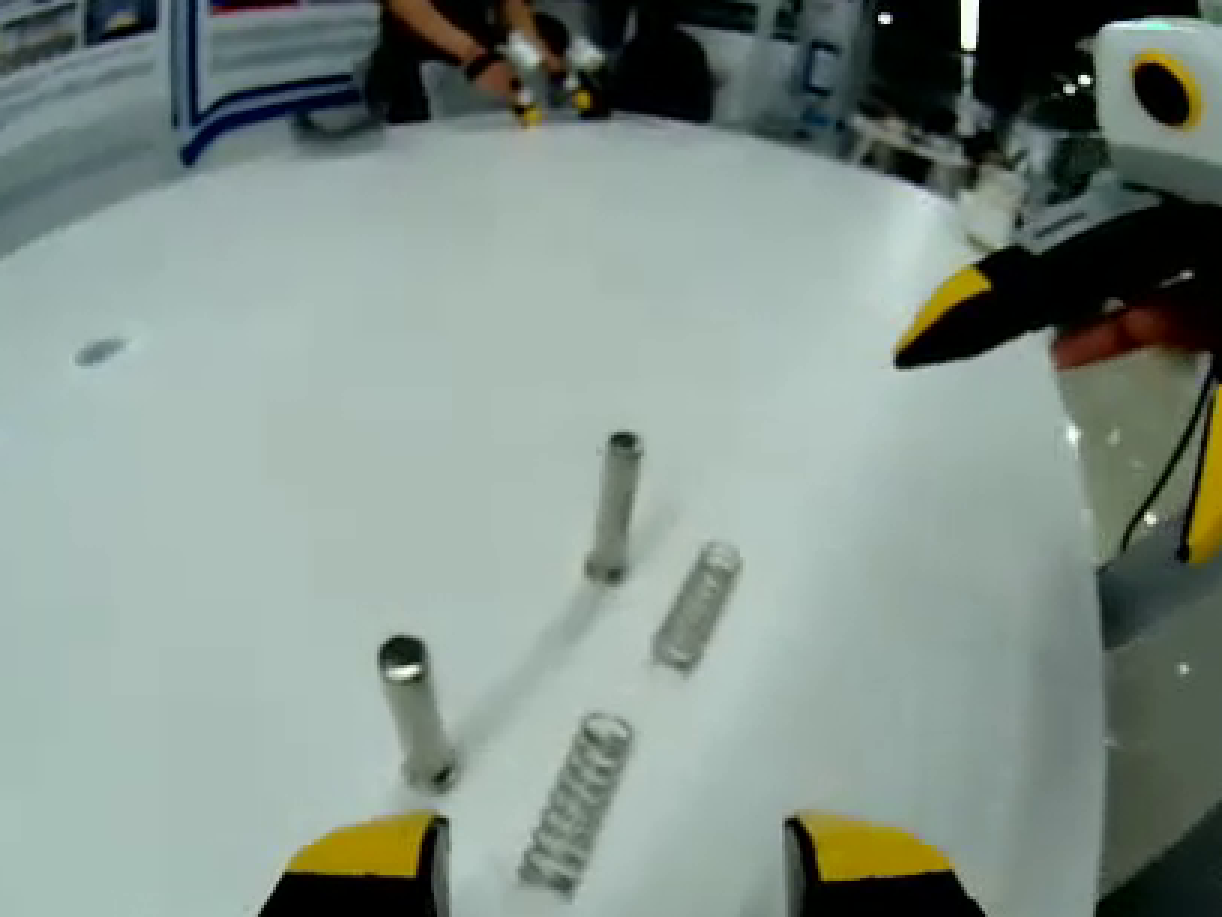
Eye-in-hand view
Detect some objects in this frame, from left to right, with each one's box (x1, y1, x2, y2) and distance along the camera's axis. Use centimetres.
silver metal pin: [377, 635, 458, 791]; 15.1 cm
metal spring: [518, 713, 635, 896]; 17.0 cm
silver metal pin: [584, 432, 644, 584]; 22.4 cm
metal spring: [653, 542, 743, 671]; 20.7 cm

